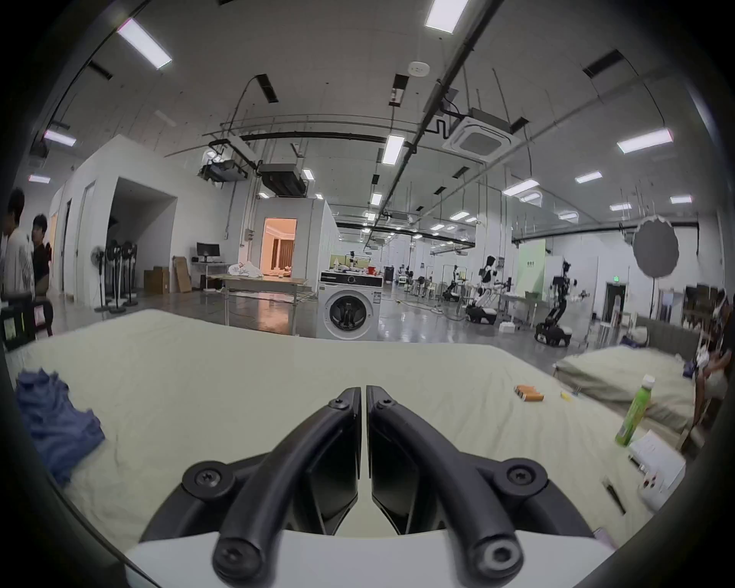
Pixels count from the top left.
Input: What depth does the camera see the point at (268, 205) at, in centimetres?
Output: 635.3 cm
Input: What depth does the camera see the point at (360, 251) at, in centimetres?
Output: 810.5 cm
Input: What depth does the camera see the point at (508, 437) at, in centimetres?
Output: 33.9 cm
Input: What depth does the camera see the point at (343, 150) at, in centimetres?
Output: 665.7 cm
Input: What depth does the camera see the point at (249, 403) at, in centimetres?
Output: 41.3 cm
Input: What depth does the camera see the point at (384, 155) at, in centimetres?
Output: 404.1 cm
